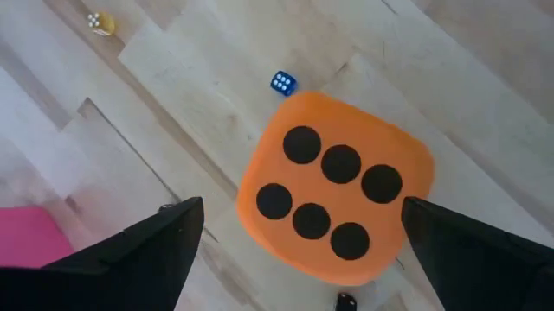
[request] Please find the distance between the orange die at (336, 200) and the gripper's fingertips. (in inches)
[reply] 0.8 inches
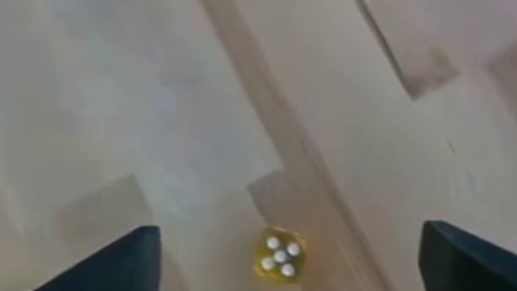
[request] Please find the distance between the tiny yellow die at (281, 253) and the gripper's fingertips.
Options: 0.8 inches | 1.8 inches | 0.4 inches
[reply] 1.8 inches
